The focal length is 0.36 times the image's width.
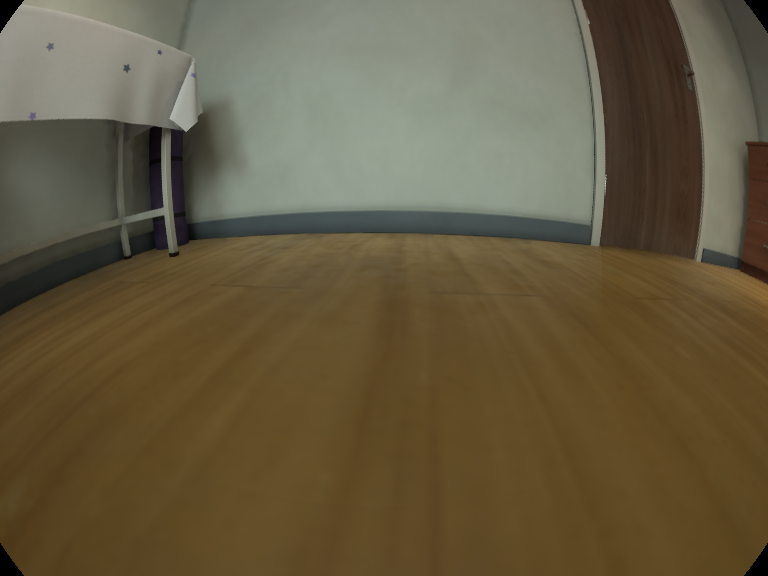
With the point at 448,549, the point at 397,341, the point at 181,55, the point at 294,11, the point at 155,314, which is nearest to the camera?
the point at 448,549

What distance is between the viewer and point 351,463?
136 mm

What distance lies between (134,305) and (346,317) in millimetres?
388

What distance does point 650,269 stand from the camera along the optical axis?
56.3cm

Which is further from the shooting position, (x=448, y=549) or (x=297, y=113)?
(x=297, y=113)

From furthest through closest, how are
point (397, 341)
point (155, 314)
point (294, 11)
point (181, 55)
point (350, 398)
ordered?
point (294, 11) → point (181, 55) → point (155, 314) → point (397, 341) → point (350, 398)

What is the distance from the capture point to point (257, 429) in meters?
0.155

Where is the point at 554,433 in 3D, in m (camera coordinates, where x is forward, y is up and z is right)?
(0.143, -0.097, 0.114)

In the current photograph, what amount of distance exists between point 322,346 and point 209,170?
1141mm

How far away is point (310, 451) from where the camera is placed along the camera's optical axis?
143mm

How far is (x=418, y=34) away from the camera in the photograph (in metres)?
0.711

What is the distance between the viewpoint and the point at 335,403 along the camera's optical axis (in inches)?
7.32

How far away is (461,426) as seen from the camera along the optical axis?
16.2 centimetres

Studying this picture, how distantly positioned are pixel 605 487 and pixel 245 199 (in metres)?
1.230

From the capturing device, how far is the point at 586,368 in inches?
8.02

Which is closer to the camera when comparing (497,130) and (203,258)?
(203,258)

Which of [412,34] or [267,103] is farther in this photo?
[267,103]

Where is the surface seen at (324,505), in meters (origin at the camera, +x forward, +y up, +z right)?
(0.108, -0.110, -0.030)

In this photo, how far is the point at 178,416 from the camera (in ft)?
0.498

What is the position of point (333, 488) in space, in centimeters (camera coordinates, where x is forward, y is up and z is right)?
(11.9, -10.6, -2.7)

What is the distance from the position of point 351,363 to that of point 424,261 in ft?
1.245

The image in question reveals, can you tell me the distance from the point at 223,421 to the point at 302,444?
0.063 m

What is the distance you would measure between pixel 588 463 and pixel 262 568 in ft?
0.608
